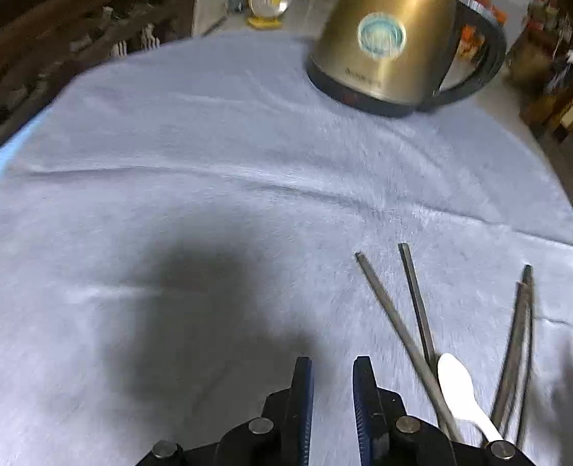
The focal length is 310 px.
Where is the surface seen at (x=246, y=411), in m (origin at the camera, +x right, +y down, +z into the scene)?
(-0.024, 0.092, 0.144)

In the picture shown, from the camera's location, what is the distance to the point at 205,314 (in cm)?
17.2

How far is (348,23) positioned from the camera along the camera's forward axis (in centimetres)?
27.6

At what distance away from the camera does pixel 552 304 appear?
227mm

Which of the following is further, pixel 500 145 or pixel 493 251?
pixel 500 145

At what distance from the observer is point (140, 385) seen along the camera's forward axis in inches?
5.56

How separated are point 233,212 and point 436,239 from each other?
0.535ft

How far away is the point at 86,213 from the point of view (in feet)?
0.65

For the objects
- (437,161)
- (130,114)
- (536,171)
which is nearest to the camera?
(130,114)

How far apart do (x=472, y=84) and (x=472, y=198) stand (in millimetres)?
158

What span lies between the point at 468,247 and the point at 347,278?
0.13m

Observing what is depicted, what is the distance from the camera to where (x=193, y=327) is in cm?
16.6

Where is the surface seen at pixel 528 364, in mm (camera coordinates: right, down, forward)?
(199, 102, 184)

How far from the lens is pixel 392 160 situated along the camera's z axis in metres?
0.29

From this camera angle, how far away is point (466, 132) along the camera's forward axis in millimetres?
373

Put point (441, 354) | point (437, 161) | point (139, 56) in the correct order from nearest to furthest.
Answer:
1. point (441, 354)
2. point (437, 161)
3. point (139, 56)

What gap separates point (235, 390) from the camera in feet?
0.49

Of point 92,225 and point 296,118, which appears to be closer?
point 92,225

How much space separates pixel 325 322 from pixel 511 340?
6.39 inches

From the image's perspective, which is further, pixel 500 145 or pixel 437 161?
pixel 500 145

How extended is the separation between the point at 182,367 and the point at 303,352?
7.0cm

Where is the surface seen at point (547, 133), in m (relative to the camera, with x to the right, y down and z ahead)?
(2.369, -1.092, 2.070)

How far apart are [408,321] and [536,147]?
2.96 metres
